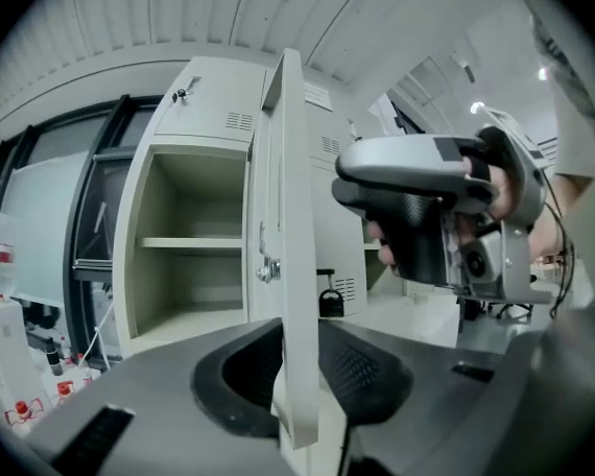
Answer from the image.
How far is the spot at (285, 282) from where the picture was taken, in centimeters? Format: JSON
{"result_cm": 9.9}
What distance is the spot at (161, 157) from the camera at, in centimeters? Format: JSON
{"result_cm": 29.8}
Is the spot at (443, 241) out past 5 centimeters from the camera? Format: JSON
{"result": true}
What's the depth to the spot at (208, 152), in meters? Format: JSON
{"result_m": 0.325}
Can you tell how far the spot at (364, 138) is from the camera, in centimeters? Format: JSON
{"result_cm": 56.9}
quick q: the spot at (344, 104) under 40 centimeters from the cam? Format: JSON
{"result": false}
